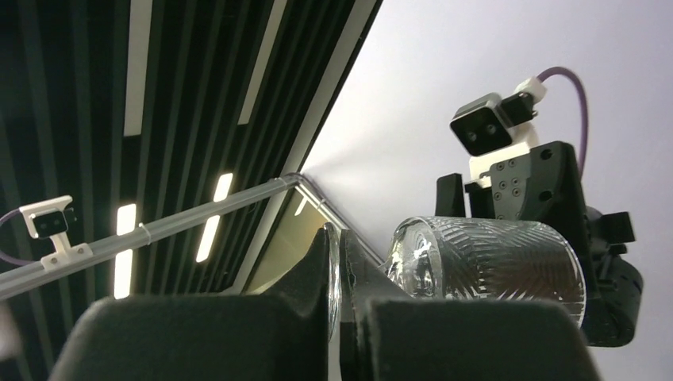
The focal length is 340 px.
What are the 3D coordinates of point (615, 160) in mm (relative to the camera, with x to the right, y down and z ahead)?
(462, -57, 568)

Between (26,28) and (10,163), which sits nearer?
(26,28)

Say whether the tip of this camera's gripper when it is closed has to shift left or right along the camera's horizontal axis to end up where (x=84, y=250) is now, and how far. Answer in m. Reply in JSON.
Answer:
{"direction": "left", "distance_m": 0.471}

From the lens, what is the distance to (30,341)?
2421 millimetres

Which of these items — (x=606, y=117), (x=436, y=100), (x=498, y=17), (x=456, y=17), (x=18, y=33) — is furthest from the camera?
(x=18, y=33)

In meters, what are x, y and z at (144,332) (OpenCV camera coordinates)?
(-0.018, 0.013, 0.032)

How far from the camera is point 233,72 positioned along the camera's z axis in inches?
81.22

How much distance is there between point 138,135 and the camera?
1882 millimetres

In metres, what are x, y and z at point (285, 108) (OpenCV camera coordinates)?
(-0.412, -0.652, 2.599)

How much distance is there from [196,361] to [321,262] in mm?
72

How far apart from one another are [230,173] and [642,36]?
2559 mm

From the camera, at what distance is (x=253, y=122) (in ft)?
8.12

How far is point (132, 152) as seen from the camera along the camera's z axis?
193.6cm

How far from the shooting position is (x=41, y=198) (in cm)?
173.0

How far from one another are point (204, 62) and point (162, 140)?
0.53m

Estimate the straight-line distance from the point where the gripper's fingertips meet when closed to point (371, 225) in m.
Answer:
0.81

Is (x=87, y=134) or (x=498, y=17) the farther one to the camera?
(x=87, y=134)

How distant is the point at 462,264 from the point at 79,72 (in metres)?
1.84

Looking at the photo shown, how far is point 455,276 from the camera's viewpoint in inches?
5.65

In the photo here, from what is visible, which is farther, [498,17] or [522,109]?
[498,17]

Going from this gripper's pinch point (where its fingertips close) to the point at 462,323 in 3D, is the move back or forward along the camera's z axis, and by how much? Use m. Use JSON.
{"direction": "back", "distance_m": 0.117}

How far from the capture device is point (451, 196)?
28.3cm

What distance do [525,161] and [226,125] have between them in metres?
2.30

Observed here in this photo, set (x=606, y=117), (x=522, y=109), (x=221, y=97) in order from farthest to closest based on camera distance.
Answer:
(x=221, y=97) → (x=606, y=117) → (x=522, y=109)

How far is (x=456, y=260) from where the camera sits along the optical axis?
0.15m

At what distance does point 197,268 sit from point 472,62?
134.36 inches

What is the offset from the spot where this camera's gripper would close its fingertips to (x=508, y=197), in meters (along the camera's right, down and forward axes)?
(0.128, -0.016, 0.108)
